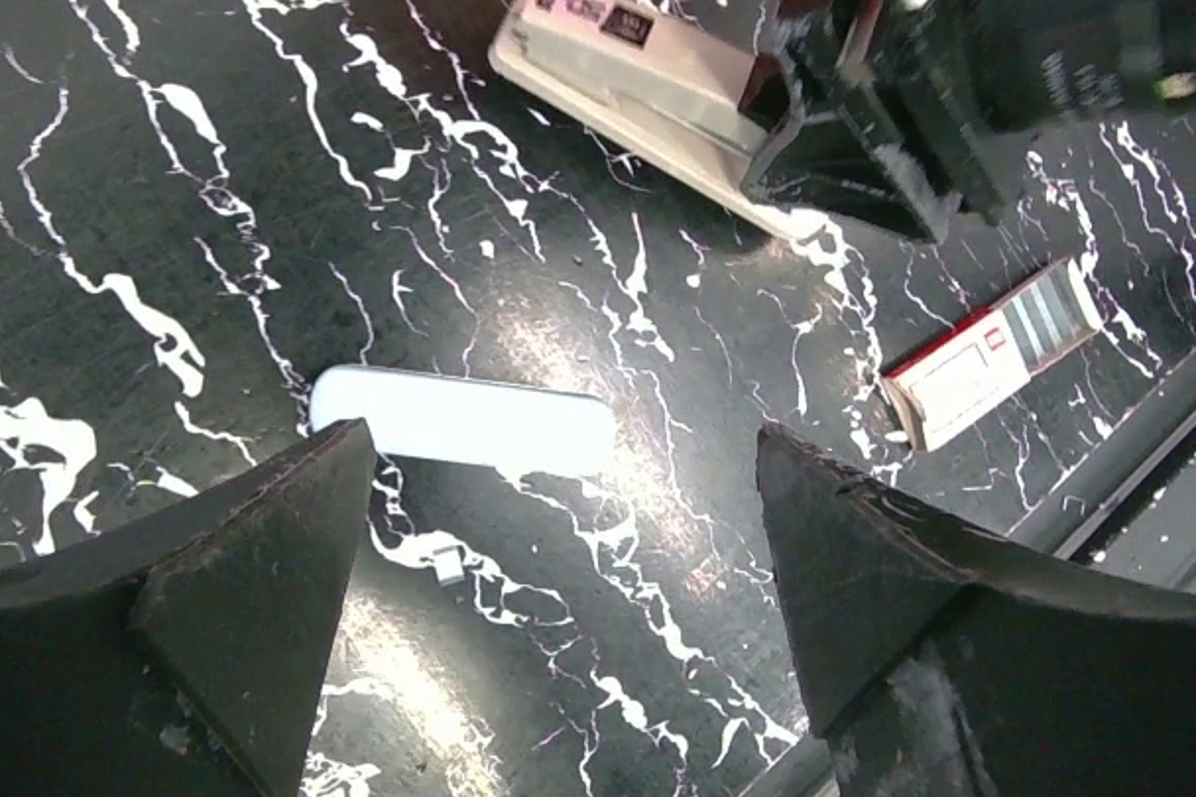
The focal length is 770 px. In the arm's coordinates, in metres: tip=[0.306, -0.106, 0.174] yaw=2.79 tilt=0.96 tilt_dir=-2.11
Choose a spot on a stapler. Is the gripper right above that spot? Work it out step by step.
Stapler: pixel (636, 58)
Spot straight below the gripper: (478, 418)
Error right in the image ≈ 0.050 m
Error up in the image ≈ 0.124 m
Image right, in the arm's axes = (cos(yaw), sin(yaw)) = (cos(2.79), sin(2.79)) = (-0.939, 0.344)
Image up, in the arm's axes = (-sin(yaw), cos(yaw)) = (-0.344, -0.939)
Move = error right · image right + error up · image up = 0.050 · (-0.939, 0.344) + 0.124 · (-0.344, -0.939) = (-0.090, -0.099) m
Target = tip + move = (0.306, -0.106) + (-0.090, -0.099) = (0.216, -0.205) m
Length of the move = √((-0.090)² + (-0.099)²) = 0.134 m
Lined up (within 0.02 m)? 0.134 ≥ 0.02, so no
